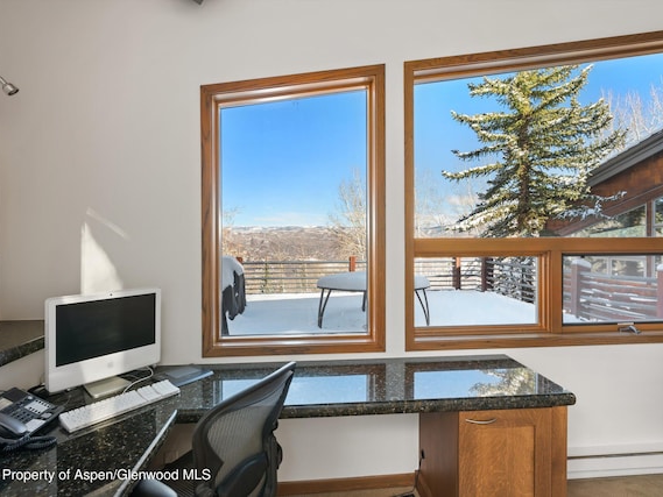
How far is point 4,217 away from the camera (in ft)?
5.88

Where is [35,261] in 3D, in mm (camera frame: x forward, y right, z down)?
(1811, -1583, 68)

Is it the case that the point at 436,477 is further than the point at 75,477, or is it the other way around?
the point at 436,477

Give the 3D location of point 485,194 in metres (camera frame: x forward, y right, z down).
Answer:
(2.10, 0.94, -0.33)

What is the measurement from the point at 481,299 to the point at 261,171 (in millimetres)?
1554

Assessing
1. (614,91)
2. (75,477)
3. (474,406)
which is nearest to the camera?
(75,477)

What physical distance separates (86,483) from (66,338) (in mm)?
684

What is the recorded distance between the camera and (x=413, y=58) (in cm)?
193

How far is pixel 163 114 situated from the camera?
6.11 feet

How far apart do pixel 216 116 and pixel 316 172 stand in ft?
2.17

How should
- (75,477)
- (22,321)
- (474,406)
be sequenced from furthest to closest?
(22,321) → (474,406) → (75,477)

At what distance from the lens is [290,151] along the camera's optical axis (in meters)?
2.02

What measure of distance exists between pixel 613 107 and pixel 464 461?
2.27 meters

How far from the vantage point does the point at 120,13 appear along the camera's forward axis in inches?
72.9

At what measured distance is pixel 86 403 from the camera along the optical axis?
1383 millimetres

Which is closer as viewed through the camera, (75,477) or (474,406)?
(75,477)

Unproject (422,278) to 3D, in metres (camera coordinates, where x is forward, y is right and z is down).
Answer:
(2.05, 0.55, 0.18)

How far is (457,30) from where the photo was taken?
6.34ft

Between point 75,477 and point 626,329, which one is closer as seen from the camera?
point 75,477

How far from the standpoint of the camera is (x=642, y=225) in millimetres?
2161

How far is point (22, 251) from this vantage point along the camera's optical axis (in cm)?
181

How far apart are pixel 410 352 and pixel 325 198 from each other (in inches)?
40.2

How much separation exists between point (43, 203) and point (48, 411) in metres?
1.14
